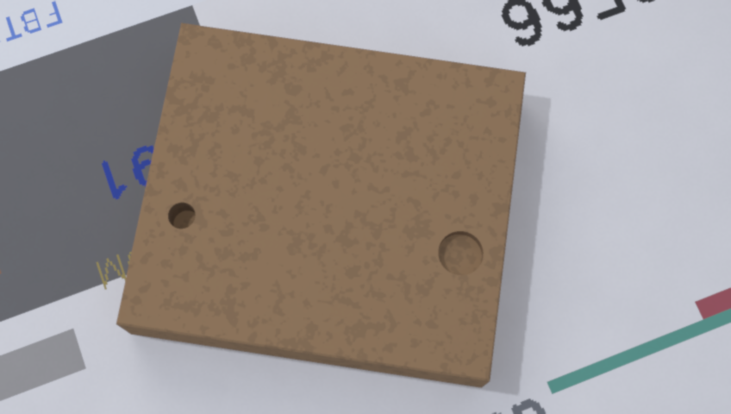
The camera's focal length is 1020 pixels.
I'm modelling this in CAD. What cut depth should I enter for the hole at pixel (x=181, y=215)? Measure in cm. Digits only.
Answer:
0.9
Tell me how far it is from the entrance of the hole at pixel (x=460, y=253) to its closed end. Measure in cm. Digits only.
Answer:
0.4
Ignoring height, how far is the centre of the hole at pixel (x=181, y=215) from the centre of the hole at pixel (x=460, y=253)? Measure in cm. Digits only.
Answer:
7.6
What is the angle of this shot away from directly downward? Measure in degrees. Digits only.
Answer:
15
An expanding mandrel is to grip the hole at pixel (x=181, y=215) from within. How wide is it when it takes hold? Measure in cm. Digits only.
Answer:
0.7
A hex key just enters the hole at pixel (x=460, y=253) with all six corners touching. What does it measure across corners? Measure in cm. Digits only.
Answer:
1.2
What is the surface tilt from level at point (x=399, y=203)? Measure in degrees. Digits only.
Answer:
0
